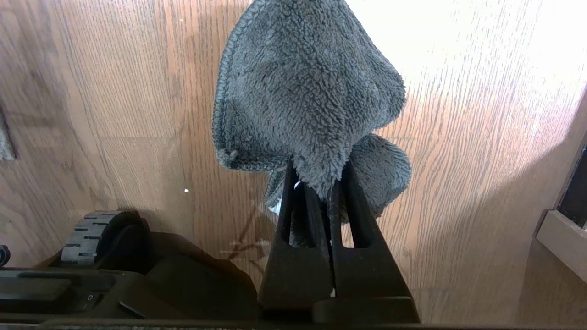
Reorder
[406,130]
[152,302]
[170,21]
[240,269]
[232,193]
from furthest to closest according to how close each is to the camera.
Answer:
[240,269] > [232,193] > [406,130] > [170,21] > [152,302]

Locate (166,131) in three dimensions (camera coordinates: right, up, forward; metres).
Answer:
(-0.198, 0.048, 0.465)

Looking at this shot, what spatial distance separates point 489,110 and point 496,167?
100 millimetres

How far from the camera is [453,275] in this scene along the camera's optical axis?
0.564 meters

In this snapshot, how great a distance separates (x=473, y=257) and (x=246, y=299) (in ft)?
1.401

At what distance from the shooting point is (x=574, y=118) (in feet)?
1.431

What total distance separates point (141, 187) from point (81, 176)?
10.5 centimetres

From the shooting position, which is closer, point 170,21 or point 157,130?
point 170,21

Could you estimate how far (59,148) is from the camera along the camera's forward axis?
0.486 m

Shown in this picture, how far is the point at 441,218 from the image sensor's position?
0.512 meters

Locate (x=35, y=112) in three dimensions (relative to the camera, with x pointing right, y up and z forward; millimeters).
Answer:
(-405, 78, 464)

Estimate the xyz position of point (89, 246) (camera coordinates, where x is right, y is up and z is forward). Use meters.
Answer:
(-0.289, -0.121, 0.416)

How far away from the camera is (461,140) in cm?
45.5

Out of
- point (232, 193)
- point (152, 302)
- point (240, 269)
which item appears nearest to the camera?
point (152, 302)

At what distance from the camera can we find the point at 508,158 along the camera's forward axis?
46.5cm

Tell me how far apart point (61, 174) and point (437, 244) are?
0.677 m

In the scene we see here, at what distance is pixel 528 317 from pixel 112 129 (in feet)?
2.883

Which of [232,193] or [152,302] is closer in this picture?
[152,302]

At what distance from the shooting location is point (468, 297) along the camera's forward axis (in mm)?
584

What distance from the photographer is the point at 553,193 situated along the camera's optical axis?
485 millimetres

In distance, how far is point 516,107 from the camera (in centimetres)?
43.4

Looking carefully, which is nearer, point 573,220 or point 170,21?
point 170,21

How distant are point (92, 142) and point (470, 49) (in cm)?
58.9
